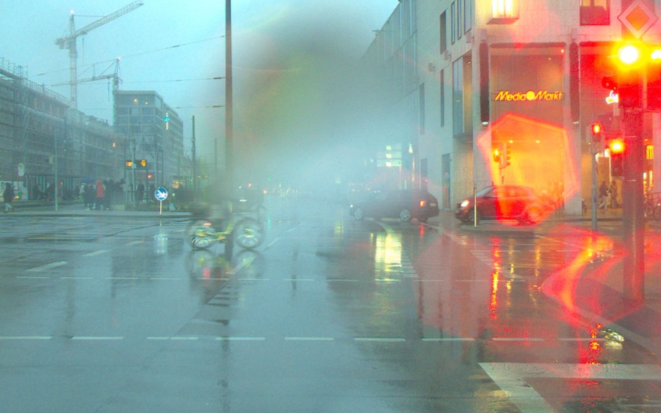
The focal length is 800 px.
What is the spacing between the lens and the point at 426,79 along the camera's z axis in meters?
59.6

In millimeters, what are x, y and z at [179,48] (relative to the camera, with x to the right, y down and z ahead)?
(-8580, -8594, 45295)

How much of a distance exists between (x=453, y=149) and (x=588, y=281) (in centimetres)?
3879

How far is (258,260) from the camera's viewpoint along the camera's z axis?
630 inches

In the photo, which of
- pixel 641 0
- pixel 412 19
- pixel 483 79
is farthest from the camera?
pixel 412 19

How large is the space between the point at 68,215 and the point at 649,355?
35.1m

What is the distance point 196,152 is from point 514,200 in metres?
15.7

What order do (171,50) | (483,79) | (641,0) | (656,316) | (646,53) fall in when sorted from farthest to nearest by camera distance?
(646,53), (483,79), (171,50), (641,0), (656,316)

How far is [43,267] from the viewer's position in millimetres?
14096

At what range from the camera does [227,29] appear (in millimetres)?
45076

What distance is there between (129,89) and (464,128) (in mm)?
20400

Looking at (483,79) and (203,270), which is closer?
(203,270)

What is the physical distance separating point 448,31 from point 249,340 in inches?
1841

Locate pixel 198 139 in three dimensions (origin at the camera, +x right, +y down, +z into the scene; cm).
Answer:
(-652, -313, 3935)

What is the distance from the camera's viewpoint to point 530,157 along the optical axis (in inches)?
2024

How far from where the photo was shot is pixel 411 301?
186 ft

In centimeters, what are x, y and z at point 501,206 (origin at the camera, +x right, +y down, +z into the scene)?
(702, -1, 3289)

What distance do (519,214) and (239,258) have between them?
17450 mm

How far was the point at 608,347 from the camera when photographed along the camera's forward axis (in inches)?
303

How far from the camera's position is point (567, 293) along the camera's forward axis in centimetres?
1144

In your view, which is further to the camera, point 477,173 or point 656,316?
point 477,173

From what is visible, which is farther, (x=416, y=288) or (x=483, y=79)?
(x=416, y=288)

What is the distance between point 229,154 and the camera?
149 ft
